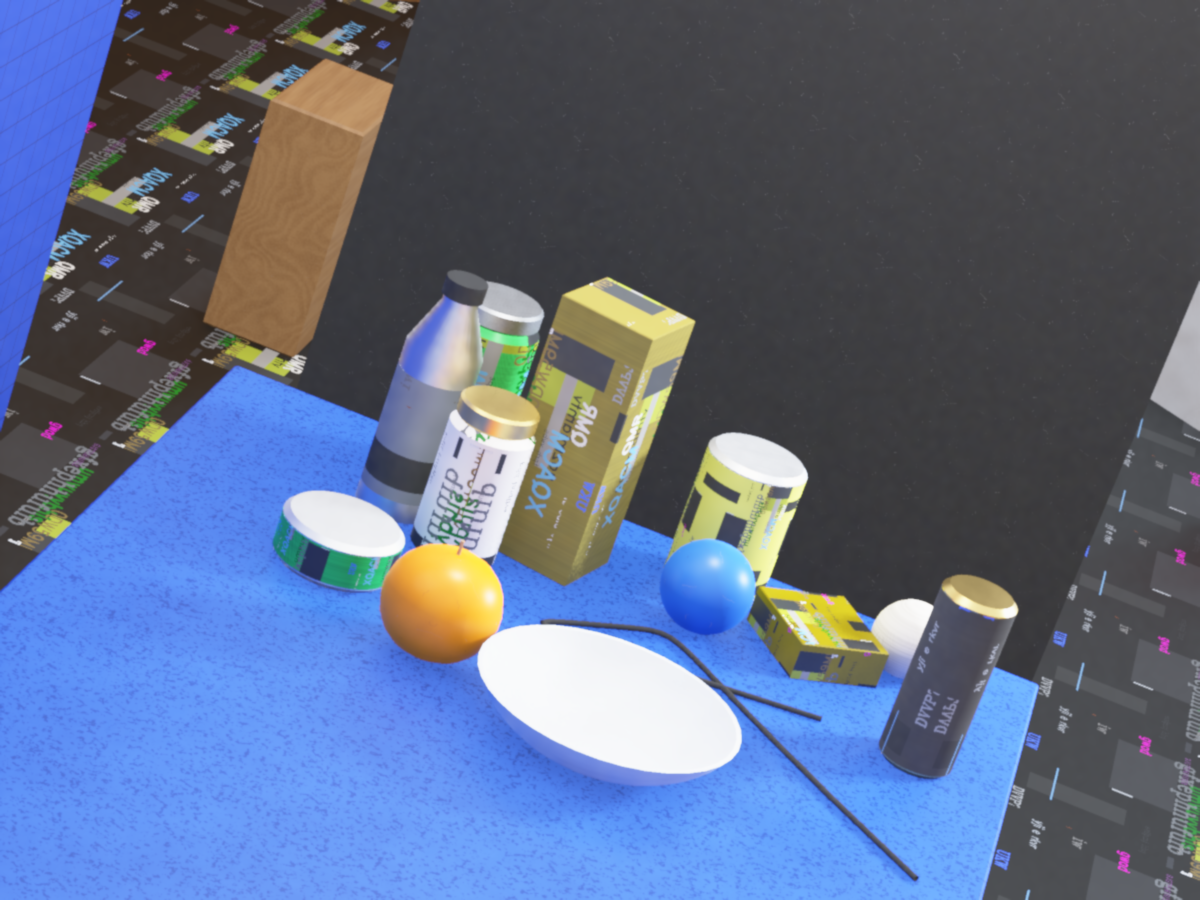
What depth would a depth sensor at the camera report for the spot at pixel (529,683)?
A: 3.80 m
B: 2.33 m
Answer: B
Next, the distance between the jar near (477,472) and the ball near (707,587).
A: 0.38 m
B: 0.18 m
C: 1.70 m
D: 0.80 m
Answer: B
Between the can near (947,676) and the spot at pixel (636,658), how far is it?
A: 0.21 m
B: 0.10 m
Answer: A
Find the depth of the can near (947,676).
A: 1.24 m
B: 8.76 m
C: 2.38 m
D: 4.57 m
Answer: C
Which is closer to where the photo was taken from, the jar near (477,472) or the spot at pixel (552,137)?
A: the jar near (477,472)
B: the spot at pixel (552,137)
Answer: A
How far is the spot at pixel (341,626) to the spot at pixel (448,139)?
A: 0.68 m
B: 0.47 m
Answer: A
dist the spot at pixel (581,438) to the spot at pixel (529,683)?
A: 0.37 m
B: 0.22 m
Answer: B
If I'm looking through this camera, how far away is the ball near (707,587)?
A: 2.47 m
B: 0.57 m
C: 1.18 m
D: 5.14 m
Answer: A
